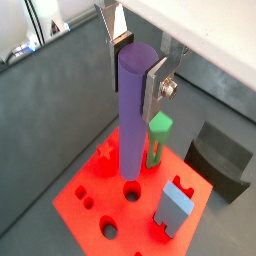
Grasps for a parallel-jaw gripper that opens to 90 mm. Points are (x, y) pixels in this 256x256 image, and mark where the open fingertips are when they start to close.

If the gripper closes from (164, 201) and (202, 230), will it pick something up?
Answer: No

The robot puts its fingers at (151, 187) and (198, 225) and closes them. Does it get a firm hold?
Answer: Yes

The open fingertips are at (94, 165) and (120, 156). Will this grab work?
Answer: Yes

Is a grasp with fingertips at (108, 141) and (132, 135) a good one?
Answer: No

